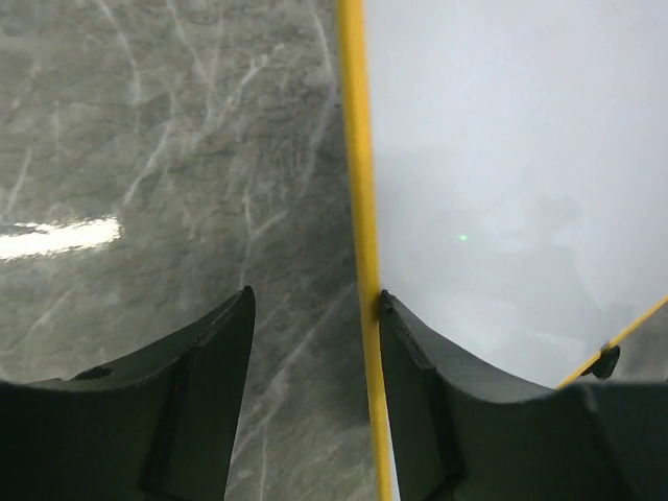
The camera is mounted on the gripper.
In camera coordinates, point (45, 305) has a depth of 20.1 cm.
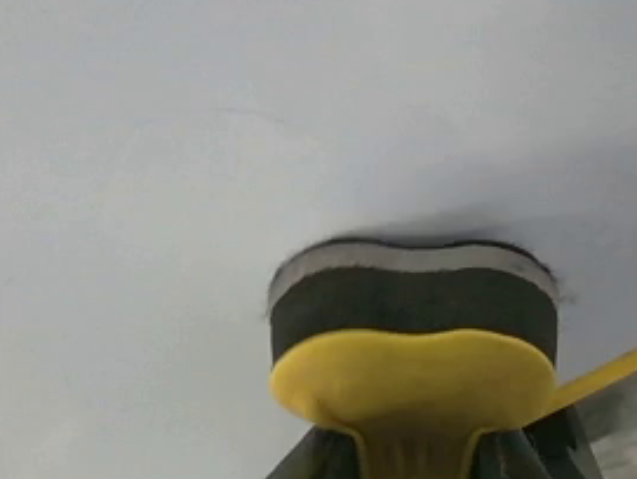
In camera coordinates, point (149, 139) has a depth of 14.8 cm.
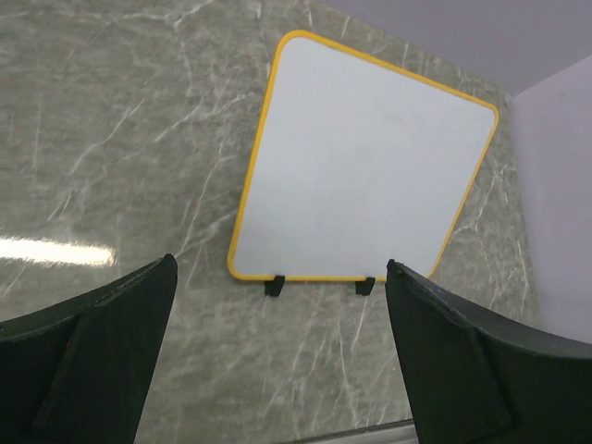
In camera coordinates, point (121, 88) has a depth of 44.5 cm.
